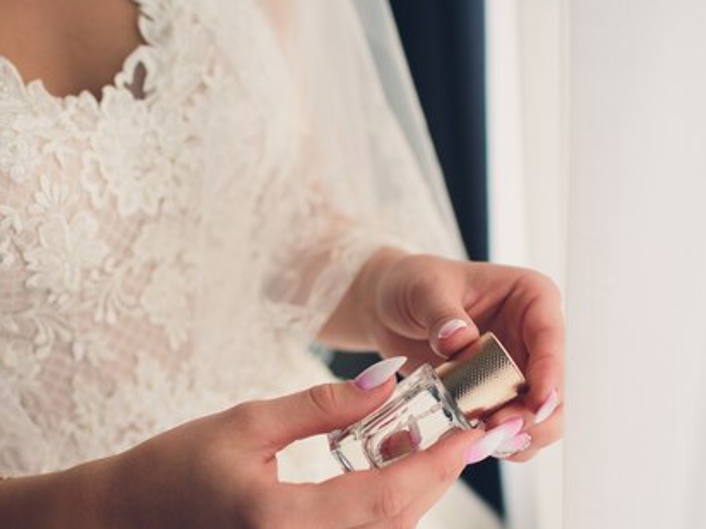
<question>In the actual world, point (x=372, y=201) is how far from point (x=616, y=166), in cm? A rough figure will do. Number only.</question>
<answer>30</answer>
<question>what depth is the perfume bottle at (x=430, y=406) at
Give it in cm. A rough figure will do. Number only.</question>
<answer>40</answer>
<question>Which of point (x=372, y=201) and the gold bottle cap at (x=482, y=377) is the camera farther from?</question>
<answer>point (x=372, y=201)</answer>
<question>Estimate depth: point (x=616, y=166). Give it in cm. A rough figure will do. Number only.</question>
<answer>34</answer>
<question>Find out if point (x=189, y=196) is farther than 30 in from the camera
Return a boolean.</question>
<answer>false</answer>
